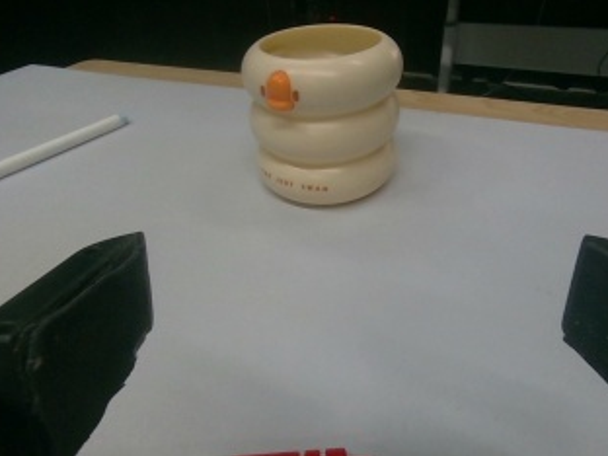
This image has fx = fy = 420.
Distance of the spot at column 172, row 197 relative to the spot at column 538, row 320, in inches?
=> 9.9 in
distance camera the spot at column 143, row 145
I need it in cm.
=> 39.2 cm
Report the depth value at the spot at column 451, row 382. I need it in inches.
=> 7.3 in
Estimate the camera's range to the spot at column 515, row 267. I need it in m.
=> 0.237 m
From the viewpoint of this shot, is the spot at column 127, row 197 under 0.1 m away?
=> Nope
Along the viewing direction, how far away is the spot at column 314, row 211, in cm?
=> 29.2 cm
